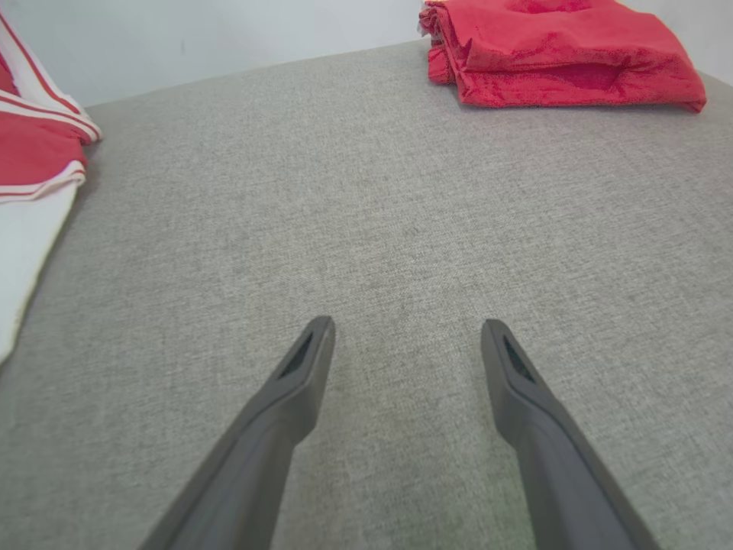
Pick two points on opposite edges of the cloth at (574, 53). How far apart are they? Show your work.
Real size ≈ 14.6 cm
Opposite edges: (430, 50), (686, 56)
Apparent size = √((686 − 430)² + (56 − 50)²) = 256 px
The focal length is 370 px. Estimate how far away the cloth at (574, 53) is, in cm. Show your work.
Depth = focal length × real size ÷ apparent size = 370 × 14.6 ÷ 256 = 21.1 cm
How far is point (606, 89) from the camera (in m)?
0.206
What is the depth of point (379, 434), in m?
0.110
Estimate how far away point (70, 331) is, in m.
0.133
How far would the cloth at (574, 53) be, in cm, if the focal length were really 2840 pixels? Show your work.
Depth = focal length × real size ÷ apparent size = 2840 × 14.6 ÷ 256 = 162.0 cm
